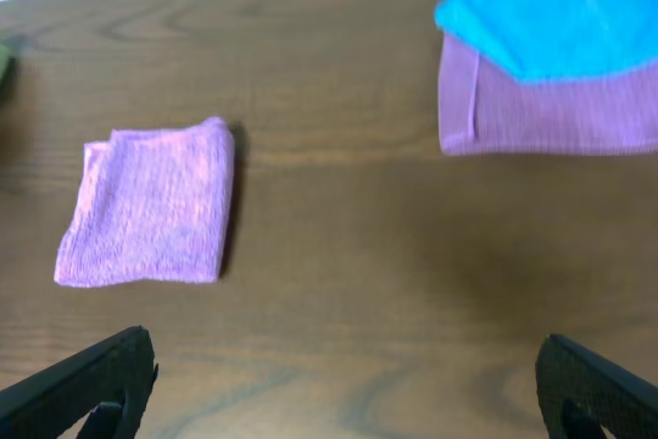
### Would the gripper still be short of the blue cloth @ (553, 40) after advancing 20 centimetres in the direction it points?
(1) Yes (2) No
1

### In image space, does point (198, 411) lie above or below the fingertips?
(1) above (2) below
2

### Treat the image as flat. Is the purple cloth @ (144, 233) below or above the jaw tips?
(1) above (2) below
1

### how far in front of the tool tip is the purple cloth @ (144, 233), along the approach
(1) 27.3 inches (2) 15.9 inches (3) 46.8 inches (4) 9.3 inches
4

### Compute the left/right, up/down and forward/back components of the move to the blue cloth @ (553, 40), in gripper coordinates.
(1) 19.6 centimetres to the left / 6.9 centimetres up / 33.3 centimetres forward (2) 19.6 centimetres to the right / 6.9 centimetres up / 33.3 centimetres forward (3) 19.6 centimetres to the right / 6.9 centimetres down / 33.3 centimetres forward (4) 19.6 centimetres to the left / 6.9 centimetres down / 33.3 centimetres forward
2

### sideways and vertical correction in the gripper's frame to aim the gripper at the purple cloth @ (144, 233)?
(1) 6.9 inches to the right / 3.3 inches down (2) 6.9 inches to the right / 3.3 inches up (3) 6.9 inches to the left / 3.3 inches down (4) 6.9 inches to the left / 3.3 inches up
3

